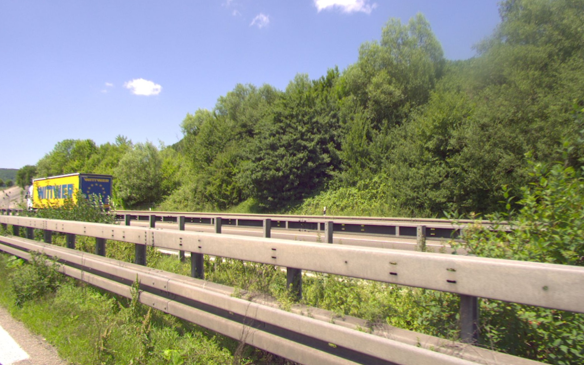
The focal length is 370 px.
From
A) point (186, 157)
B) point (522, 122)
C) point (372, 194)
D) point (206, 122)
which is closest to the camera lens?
point (522, 122)

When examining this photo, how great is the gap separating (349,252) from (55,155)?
77.7m

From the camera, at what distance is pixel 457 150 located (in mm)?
22889

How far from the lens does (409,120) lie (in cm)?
2998

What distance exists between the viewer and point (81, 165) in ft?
232

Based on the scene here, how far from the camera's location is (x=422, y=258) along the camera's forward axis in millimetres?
9769

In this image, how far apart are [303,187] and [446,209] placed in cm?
1378

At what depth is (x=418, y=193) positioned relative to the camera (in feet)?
77.1

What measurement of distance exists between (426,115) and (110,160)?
55389 mm

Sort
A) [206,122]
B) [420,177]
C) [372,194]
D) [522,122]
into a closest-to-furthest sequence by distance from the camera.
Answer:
[522,122], [420,177], [372,194], [206,122]

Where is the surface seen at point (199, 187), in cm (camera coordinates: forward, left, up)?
(4159, 1038, -57)

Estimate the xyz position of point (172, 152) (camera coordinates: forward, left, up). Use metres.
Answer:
(59.40, 18.99, 4.67)

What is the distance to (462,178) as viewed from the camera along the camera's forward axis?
2107 cm

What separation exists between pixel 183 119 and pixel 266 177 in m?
30.2

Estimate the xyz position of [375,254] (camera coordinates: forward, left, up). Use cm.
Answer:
(1074, -243, -204)

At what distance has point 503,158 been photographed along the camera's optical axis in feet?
68.0

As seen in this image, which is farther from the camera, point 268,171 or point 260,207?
point 260,207

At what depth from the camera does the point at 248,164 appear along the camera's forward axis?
108 ft

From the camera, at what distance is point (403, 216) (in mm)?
24298

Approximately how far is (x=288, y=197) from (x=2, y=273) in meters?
25.3

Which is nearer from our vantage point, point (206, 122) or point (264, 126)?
point (264, 126)

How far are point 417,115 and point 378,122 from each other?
3138 millimetres

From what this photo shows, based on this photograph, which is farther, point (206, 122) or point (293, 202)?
point (206, 122)
